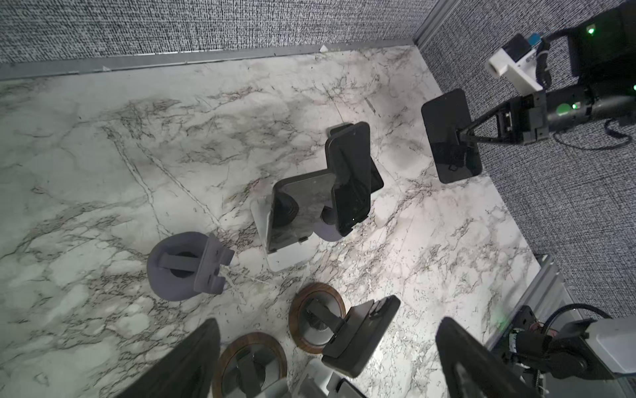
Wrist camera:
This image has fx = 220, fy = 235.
1. If this photo were flipped left-to-right, on which side would the empty purple phone stand at (189, 269) appear, left or right?
right
2. If this photo were mirrored side-to-side, on which side of centre would the empty purple phone stand at (189, 269) be: left or right?
right
